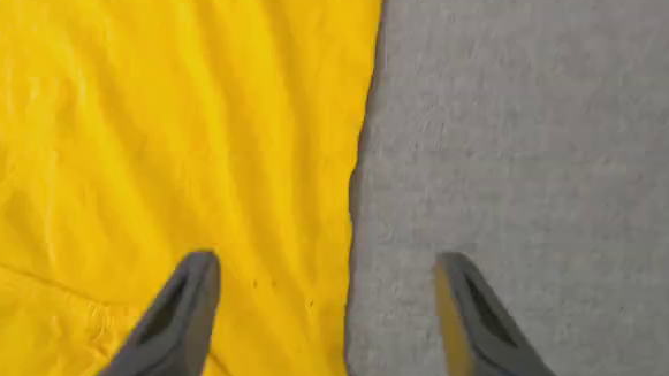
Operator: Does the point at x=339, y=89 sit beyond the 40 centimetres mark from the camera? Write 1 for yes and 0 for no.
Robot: 0
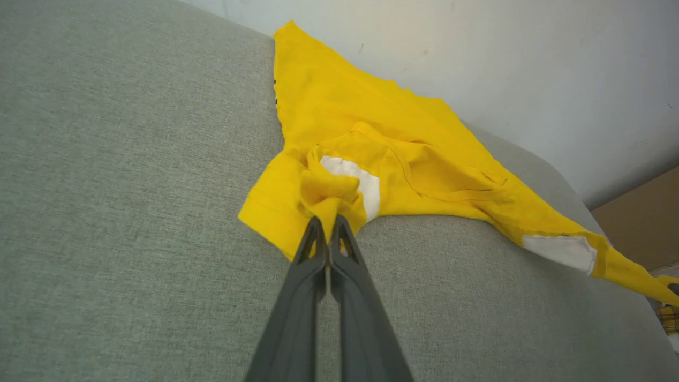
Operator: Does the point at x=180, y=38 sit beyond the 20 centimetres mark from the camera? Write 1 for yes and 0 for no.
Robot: 1
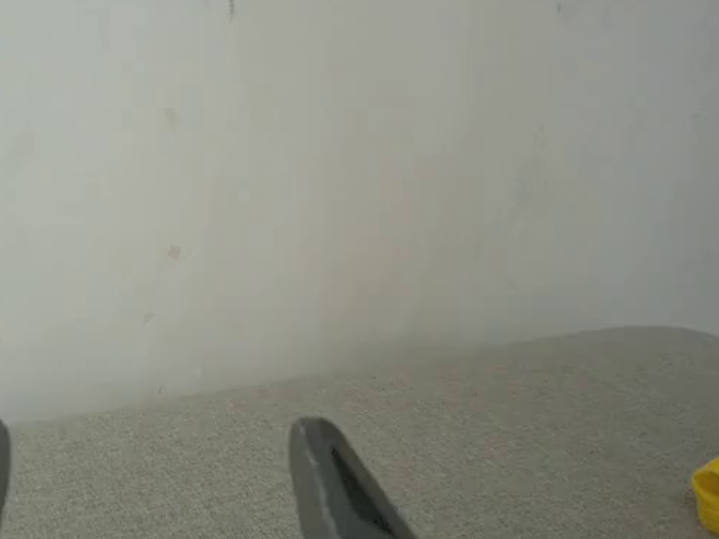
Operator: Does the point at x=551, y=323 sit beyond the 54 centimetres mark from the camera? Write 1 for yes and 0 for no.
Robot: 1
